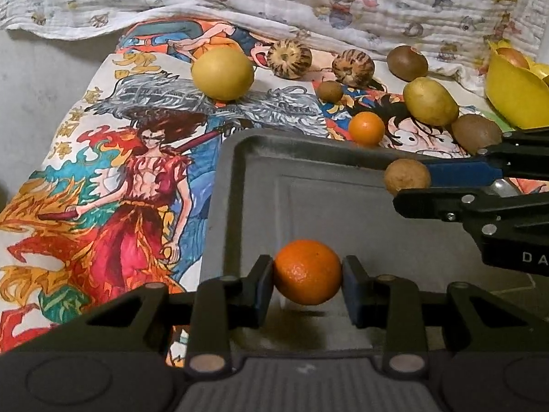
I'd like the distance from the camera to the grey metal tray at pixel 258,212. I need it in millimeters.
232 mm.
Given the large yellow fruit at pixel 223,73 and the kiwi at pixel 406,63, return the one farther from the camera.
The kiwi.
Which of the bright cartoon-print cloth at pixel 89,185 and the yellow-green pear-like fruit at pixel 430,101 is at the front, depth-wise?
The bright cartoon-print cloth.
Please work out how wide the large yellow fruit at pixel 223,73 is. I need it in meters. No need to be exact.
0.06 m.
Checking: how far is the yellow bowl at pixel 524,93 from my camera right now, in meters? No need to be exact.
0.42 m.
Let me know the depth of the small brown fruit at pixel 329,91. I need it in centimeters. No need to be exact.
37 cm.
